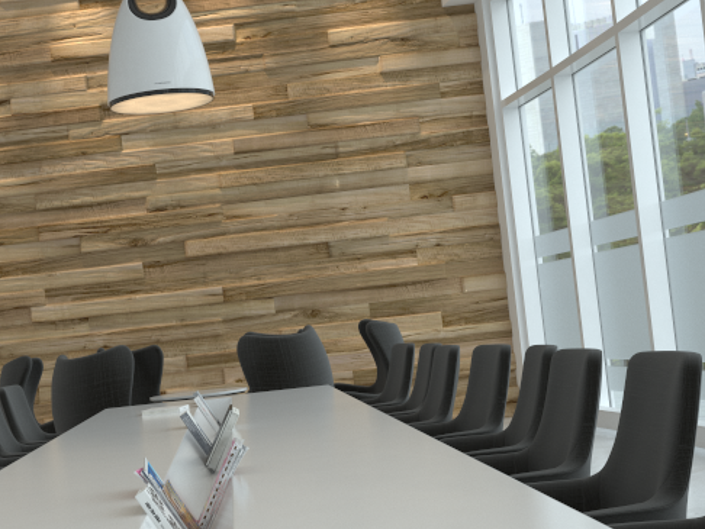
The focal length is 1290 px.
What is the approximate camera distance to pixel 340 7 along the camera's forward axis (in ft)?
44.4

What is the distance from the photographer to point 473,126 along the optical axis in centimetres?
1353

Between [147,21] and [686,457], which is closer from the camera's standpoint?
[686,457]

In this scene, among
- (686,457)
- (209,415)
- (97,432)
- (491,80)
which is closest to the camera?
(686,457)

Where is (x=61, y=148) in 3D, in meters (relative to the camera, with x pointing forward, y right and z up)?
(13.24, -3.03, 1.21)

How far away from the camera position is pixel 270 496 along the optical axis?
3.09m

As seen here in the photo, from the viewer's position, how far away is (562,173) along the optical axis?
11734 mm

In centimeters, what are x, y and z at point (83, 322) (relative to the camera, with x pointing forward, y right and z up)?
(1319, -280, -60)

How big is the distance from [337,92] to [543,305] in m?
3.03

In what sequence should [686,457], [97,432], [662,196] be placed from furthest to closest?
[662,196], [97,432], [686,457]

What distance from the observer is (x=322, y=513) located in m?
2.72

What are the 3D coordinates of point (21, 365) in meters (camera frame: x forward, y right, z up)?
(9.98, -2.62, -0.80)

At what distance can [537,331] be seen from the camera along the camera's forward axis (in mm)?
13152

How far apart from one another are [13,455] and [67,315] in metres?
6.49

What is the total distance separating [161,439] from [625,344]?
6606 millimetres

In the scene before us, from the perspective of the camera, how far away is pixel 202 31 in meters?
13.4

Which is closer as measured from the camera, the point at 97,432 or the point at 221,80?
the point at 97,432

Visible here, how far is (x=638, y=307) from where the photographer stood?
10725mm

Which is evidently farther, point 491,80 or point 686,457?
point 491,80

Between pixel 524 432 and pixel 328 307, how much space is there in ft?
27.5

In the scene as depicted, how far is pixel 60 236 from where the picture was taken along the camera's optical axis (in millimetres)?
13182

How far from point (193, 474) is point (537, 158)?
878 centimetres

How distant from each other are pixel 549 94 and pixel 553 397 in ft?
27.2
